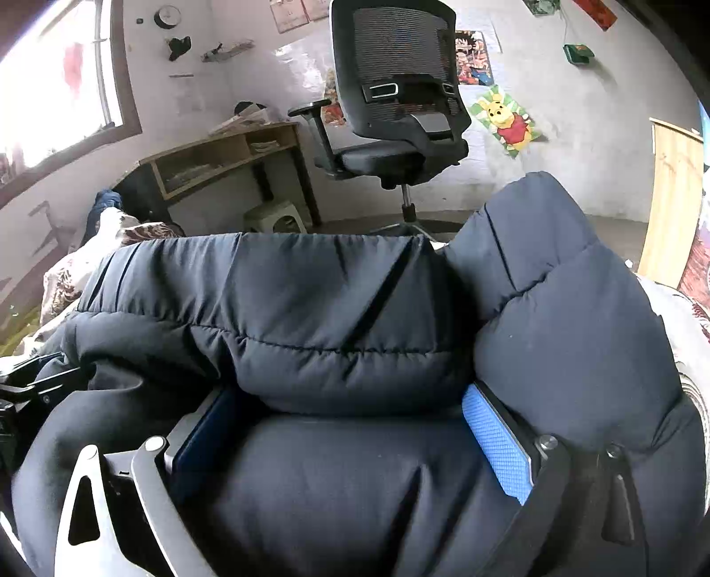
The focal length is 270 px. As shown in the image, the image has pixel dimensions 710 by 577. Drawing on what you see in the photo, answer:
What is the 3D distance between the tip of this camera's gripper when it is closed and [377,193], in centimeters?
159.6

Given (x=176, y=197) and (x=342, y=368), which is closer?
(x=342, y=368)

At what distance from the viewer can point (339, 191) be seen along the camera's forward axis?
5.225 feet

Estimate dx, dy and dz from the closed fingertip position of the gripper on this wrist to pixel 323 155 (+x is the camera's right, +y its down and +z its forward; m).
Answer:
(-0.082, -0.498, 0.597)

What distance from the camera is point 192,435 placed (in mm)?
69

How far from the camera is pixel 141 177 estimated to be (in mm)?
534

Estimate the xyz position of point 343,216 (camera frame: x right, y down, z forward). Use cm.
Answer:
(-4.2, -59.7, 169.3)

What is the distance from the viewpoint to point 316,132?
678 mm

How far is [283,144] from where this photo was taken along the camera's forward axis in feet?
4.055

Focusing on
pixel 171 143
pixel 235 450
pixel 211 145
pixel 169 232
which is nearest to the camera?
pixel 235 450

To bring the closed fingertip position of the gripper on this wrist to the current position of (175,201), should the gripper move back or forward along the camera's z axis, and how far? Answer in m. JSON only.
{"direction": "forward", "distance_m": 0.530}

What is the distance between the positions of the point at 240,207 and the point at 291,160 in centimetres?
42.9

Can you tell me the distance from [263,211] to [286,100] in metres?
0.731

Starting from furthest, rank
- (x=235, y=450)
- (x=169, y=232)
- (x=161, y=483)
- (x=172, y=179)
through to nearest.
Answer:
(x=172, y=179), (x=169, y=232), (x=235, y=450), (x=161, y=483)

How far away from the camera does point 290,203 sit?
1335 millimetres

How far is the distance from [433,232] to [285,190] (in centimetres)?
110.0

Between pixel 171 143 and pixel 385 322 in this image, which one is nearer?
pixel 385 322

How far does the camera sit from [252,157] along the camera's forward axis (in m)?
0.993

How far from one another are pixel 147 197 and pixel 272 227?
731 mm

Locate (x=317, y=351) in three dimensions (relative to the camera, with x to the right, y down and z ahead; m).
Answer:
(-0.011, 0.015, 0.093)

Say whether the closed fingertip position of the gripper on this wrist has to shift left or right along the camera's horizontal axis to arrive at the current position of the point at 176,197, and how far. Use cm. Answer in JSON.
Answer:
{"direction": "left", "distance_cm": 53.0}

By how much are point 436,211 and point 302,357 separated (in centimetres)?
163.6

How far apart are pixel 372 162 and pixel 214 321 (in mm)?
712

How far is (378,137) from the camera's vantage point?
610 mm

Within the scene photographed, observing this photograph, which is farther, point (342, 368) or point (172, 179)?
point (172, 179)

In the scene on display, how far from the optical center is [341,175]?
29.90 inches

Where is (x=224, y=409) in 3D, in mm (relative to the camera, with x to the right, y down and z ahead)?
(-48, 38, 91)
